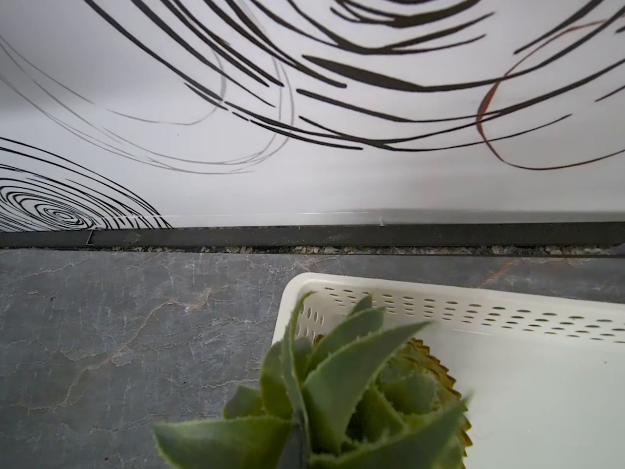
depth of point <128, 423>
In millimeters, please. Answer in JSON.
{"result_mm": 330}
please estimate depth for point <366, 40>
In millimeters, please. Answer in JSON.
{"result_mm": 175}
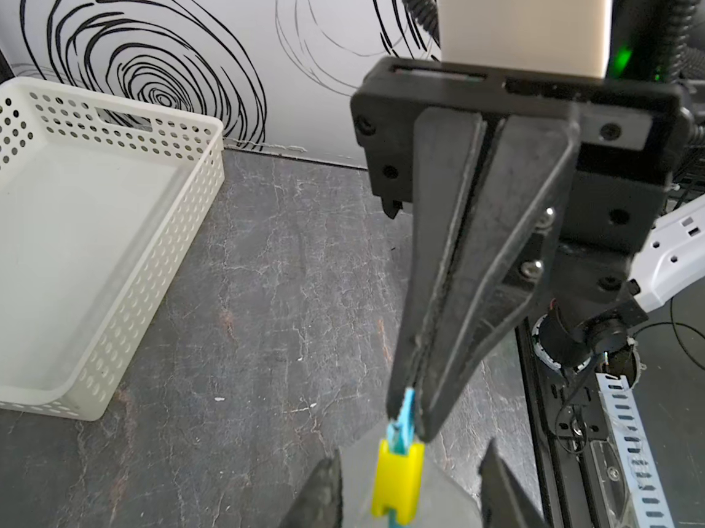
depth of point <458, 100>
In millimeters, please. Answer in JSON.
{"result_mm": 115}
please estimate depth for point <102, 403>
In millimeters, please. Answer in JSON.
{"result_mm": 407}
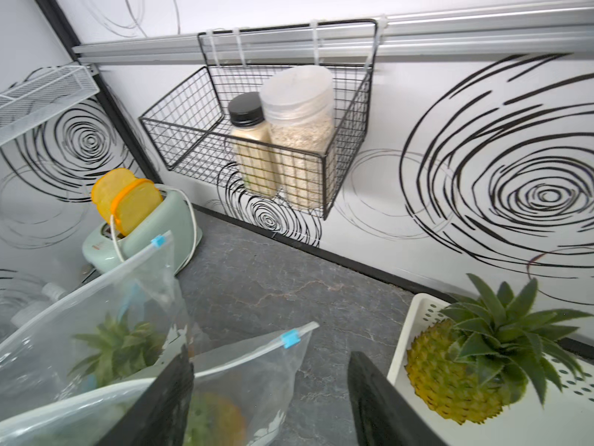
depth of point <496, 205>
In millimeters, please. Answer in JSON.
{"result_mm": 385}
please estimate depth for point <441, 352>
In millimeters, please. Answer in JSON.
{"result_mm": 337}
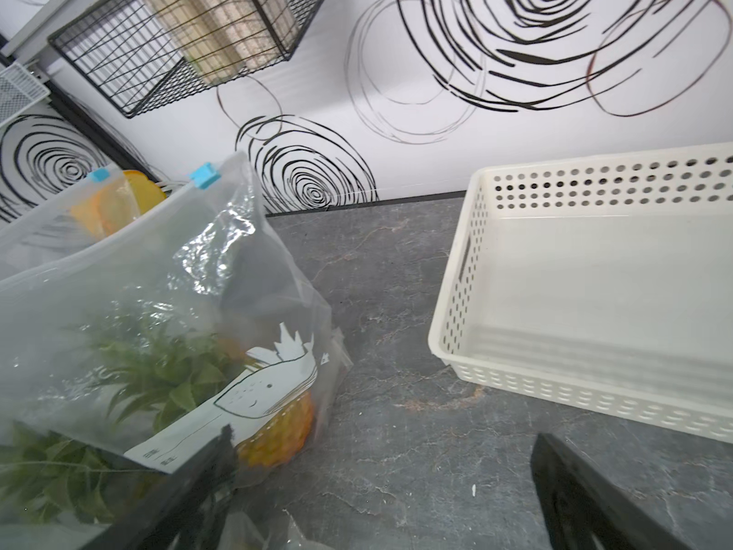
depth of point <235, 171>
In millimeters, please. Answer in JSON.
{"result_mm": 190}
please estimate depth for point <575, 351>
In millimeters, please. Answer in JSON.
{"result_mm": 307}
